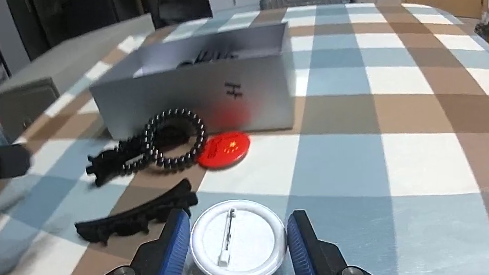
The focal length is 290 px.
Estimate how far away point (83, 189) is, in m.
0.229
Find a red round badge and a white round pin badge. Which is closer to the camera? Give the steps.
Red round badge: at (224, 151), depth ≈ 22.0 cm
White round pin badge: at (236, 247), depth ≈ 11.9 cm
Depths: 11.9 < 22.0
Closer: white round pin badge
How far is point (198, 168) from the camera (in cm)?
22.1
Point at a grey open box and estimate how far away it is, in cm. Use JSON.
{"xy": [203, 93], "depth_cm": 23.0}
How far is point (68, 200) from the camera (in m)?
0.221
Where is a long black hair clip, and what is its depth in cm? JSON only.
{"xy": [136, 216], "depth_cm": 17.9}
